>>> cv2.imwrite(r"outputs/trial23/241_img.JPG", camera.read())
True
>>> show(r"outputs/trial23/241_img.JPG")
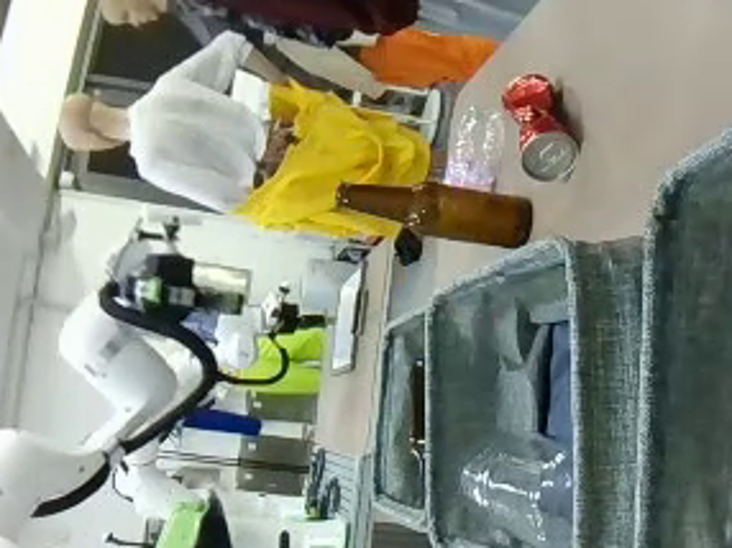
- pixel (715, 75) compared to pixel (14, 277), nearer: pixel (715, 75)
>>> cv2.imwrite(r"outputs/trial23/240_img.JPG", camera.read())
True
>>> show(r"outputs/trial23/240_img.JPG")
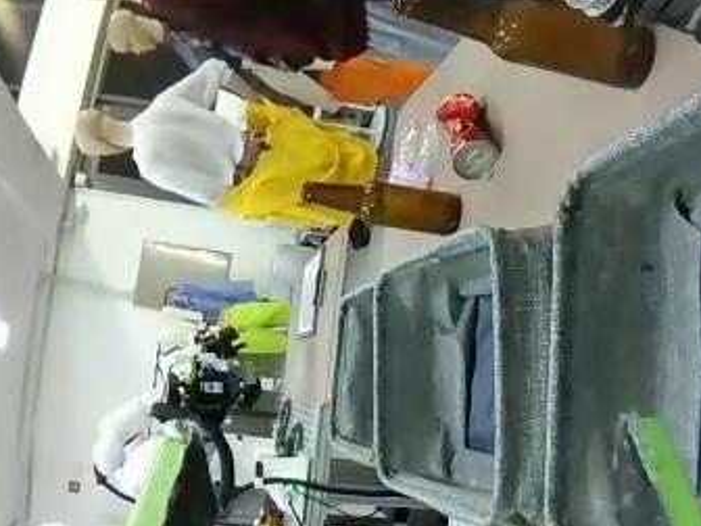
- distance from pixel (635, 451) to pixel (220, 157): 262 centimetres
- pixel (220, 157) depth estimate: 267 centimetres
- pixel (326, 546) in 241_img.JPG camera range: 228 centimetres
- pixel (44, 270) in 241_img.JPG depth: 543 centimetres
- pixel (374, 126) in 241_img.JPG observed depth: 290 centimetres
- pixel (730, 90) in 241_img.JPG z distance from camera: 54 centimetres
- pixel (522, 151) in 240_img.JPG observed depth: 74 centimetres
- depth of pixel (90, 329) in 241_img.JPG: 120 centimetres
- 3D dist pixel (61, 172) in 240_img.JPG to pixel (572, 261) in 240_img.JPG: 535 centimetres
